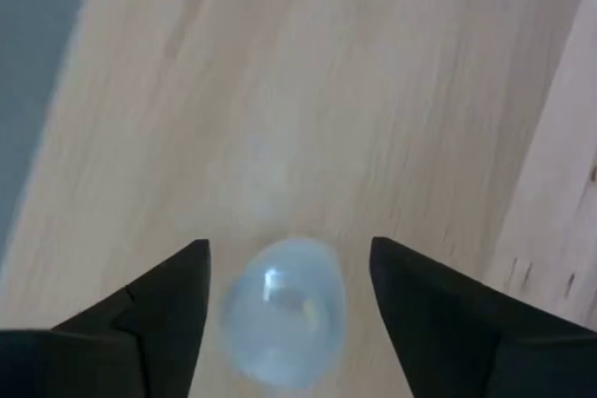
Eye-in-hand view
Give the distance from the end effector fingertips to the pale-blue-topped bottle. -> It's 4.3 cm.
